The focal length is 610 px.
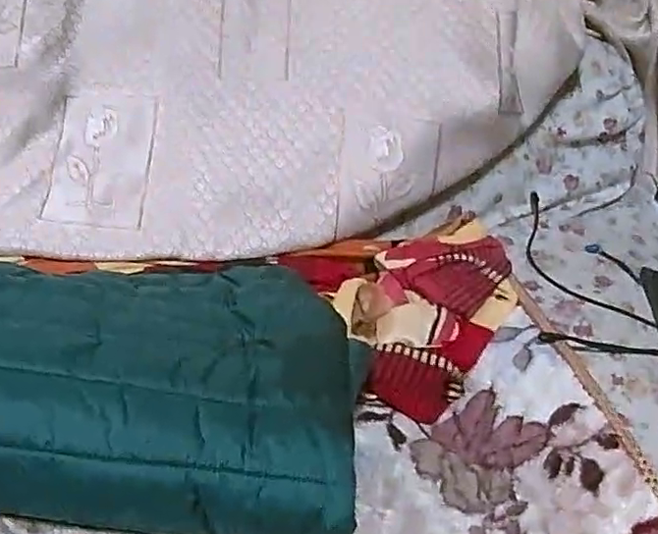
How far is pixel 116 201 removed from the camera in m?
0.643

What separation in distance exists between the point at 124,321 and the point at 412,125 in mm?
424

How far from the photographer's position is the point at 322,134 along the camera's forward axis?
0.681 m

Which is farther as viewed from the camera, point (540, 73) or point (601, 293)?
point (540, 73)

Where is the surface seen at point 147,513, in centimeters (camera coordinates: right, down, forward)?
(-9.7, 13.7, 30.2)

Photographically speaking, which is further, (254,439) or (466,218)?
(466,218)

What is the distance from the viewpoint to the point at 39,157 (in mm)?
639

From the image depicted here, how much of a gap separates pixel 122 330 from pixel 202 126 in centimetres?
37.4

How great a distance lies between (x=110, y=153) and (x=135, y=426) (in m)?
0.447

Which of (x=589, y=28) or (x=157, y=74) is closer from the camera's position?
(x=157, y=74)

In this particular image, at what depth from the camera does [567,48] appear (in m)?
0.708

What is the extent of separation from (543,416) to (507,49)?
0.419 meters

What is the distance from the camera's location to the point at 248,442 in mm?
313

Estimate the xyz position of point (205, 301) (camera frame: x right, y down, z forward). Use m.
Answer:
(-0.091, 0.026, 0.438)

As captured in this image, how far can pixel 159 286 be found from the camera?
0.467m

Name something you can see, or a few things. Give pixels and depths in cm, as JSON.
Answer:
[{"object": "dark green quilted garment", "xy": [47, 395], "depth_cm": 29.6}]

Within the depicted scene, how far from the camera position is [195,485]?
298 millimetres

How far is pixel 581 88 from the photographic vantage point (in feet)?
2.561
